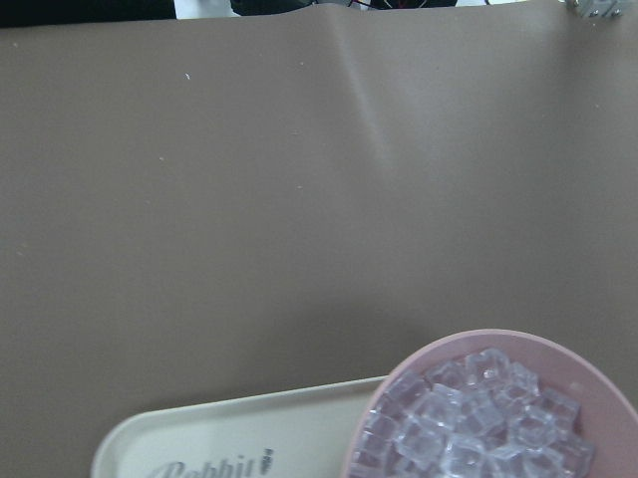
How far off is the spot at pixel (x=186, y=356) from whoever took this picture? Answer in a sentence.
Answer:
The estimated depth of the spot at pixel (x=186, y=356) from the camera is 35.0 centimetres.
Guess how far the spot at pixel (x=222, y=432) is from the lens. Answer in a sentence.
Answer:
Looking through the camera, the spot at pixel (x=222, y=432) is about 33.0 centimetres away.
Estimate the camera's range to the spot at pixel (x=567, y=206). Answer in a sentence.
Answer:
The range from the camera to the spot at pixel (x=567, y=206) is 45.8 centimetres.
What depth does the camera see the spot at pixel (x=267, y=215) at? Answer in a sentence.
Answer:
Along the camera's viewing axis, the spot at pixel (x=267, y=215) is 40.4 centimetres out.
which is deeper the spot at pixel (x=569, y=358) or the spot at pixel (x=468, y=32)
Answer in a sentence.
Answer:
Between the spot at pixel (x=569, y=358) and the spot at pixel (x=468, y=32), the greater distance from the camera belongs to the spot at pixel (x=468, y=32).
